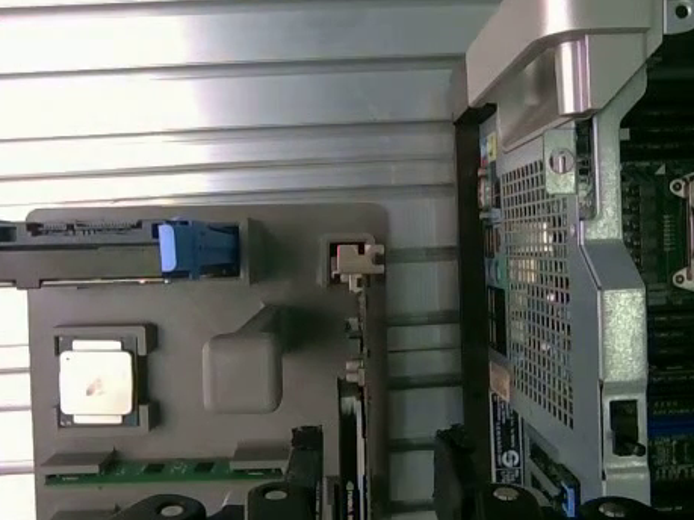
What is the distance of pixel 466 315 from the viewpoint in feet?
1.169

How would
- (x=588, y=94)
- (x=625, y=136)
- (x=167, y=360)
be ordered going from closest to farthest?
1. (x=588, y=94)
2. (x=625, y=136)
3. (x=167, y=360)

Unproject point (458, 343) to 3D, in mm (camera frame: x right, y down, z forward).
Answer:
(70, 53, 373)

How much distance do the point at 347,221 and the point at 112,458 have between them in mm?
204

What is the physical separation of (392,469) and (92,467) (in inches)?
7.01

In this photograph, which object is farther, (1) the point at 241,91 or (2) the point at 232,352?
(1) the point at 241,91

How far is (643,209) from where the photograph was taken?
0.353 m

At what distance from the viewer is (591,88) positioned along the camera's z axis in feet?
0.676

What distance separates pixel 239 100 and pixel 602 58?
227 millimetres

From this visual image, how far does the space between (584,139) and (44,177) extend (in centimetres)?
31.4

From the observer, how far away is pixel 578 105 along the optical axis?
211 millimetres

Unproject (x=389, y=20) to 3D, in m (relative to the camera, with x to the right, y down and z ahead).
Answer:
(0.026, -0.148, 0.367)

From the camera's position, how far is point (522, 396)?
0.971ft

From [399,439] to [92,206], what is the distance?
24.1 cm

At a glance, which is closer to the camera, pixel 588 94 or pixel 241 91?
pixel 588 94

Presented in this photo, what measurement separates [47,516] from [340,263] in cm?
26.7

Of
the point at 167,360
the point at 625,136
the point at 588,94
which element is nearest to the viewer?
the point at 588,94

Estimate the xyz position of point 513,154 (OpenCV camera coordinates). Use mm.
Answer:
(82, -52, 292)

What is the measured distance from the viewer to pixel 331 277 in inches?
13.10

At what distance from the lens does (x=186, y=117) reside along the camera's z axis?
36.9 centimetres

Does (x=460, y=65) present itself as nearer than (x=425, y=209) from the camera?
Yes

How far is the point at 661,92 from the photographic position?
1.148 ft

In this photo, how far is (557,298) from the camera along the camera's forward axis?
244 millimetres
